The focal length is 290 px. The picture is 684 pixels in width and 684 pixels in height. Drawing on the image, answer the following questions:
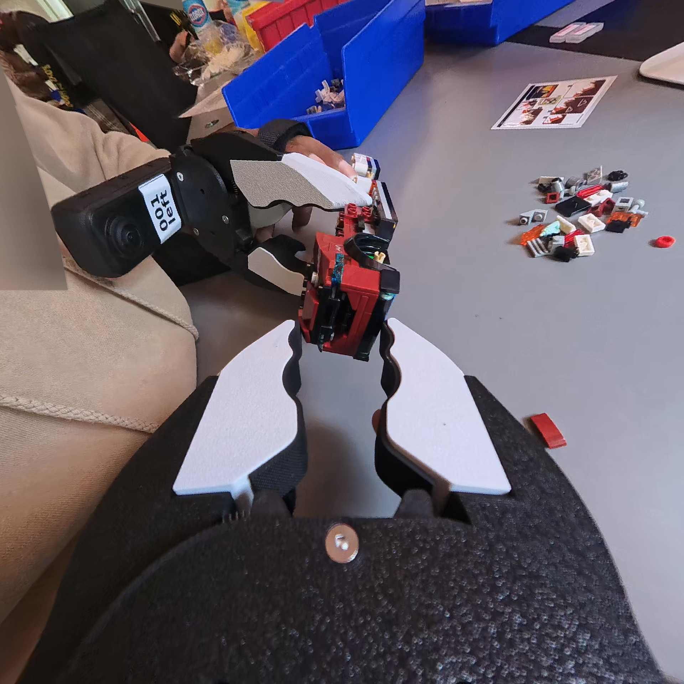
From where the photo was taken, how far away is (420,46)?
18.35 inches

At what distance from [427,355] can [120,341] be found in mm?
203

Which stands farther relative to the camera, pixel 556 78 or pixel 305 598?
pixel 556 78

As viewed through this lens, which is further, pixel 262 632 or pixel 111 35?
pixel 111 35

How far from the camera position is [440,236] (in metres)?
0.253

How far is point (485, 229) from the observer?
23.9cm

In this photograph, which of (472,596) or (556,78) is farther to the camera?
(556,78)

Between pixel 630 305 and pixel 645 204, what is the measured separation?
0.310 feet

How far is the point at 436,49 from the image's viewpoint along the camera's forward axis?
1.699 ft

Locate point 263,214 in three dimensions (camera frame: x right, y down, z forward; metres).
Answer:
(-0.060, -0.098, 0.221)

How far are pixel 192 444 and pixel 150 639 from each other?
0.037m

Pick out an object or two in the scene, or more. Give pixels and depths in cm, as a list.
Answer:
- red bin [288,18]: 56.4 cm
- dark red tile [548,430]: 14.4 cm
- printed sheet [555,103]: 30.6 cm
- grey table [518,351]: 17.5 cm
- beige sleeve [74,351]: 17.3 cm

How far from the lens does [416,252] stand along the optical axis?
25.1 cm

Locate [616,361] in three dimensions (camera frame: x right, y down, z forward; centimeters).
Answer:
(14.8, 1.1, 15.5)

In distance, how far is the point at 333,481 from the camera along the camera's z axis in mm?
169

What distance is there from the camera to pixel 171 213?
213 millimetres

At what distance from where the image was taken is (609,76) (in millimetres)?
302

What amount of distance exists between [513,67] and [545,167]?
0.249 metres
